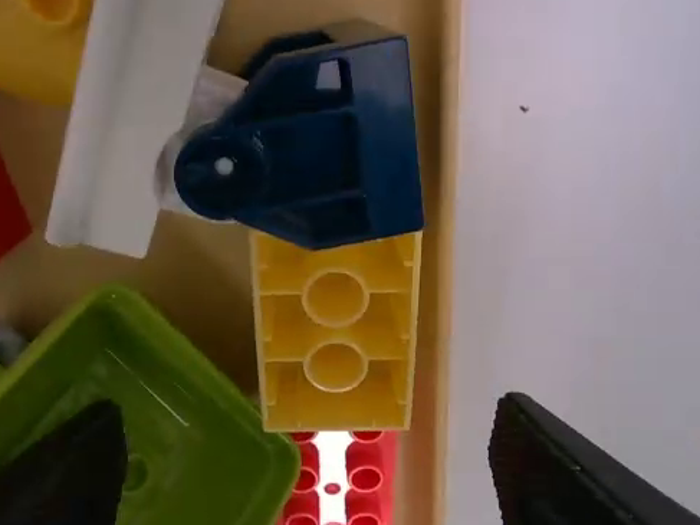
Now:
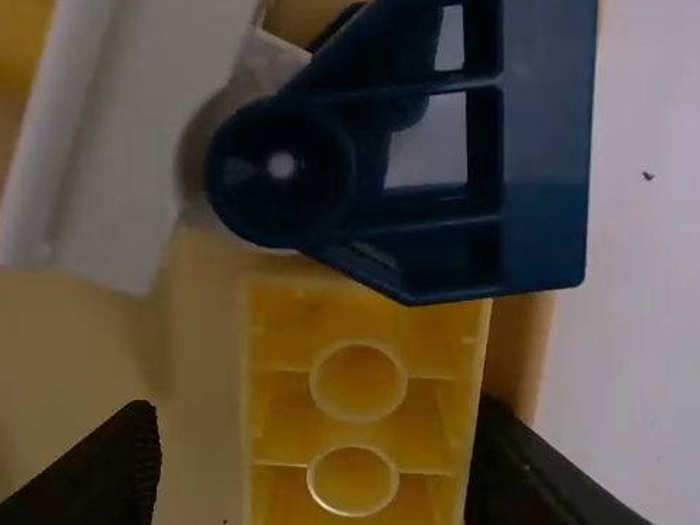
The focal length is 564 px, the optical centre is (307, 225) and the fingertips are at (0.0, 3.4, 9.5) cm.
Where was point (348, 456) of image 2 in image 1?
[331, 350]
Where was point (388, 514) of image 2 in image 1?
[362, 388]
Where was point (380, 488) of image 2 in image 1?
[355, 371]
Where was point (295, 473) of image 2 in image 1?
[295, 365]
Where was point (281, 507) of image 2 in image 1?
[287, 388]
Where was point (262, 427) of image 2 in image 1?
[271, 335]
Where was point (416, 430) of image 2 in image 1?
[377, 329]
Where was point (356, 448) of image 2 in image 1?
[336, 344]
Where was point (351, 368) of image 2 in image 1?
[330, 289]
